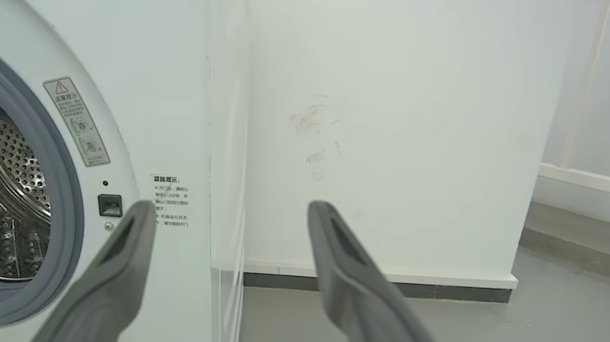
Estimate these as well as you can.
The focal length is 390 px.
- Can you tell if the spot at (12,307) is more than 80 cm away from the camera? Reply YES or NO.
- NO
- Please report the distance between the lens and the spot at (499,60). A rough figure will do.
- That's 94 cm.
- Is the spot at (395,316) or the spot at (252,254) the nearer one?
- The spot at (395,316) is closer to the camera.
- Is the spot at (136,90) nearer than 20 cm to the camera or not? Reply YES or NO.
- NO
